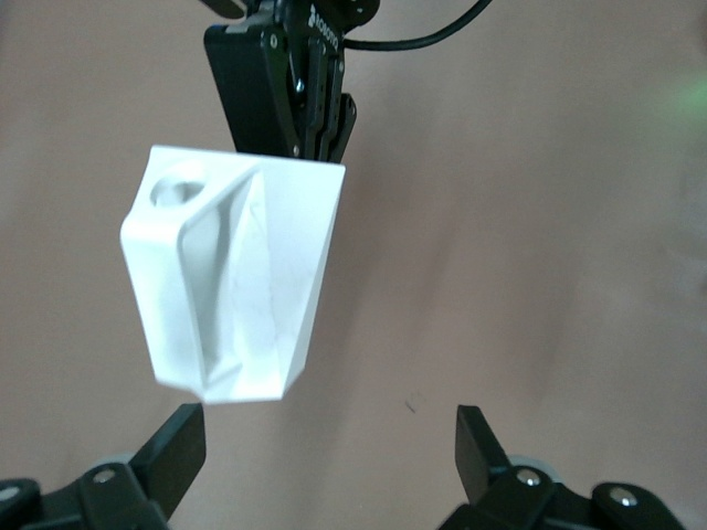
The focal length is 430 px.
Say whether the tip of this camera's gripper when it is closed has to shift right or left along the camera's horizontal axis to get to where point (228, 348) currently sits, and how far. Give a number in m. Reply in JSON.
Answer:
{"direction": "left", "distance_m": 0.055}

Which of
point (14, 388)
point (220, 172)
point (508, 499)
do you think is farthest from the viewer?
point (14, 388)

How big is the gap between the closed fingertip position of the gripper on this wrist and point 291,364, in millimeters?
65

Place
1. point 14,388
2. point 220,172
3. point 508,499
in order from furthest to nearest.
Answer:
point 14,388
point 220,172
point 508,499

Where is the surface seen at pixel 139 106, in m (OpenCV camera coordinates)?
(-0.285, -0.214, 0.557)

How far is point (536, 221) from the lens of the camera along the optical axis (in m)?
0.586

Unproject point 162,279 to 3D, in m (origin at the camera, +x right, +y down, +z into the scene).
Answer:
(-0.086, 0.004, 0.189)

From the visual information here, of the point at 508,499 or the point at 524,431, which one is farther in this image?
the point at 524,431

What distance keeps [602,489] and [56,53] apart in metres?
0.718

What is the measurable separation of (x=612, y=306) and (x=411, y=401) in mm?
309

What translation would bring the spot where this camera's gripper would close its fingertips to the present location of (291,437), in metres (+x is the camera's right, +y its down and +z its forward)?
(-0.076, 0.158, 0.395)

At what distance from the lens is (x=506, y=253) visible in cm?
58.2

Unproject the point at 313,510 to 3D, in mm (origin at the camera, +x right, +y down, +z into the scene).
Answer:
(-57, 316, 558)

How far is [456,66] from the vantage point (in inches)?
23.05

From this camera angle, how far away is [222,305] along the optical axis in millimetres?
211

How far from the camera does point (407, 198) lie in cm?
57.5

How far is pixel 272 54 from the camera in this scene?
222mm

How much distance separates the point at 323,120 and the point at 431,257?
1.103ft

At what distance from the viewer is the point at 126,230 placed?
7.13 inches

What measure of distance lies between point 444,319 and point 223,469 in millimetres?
350

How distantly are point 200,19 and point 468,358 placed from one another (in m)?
0.578

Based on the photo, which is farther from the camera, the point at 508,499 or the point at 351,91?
the point at 351,91

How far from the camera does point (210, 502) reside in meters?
0.550

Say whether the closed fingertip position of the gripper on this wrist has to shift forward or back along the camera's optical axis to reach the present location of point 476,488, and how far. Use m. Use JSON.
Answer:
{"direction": "back", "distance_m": 0.040}

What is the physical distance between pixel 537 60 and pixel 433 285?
1.142 ft

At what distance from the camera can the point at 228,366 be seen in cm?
21.6
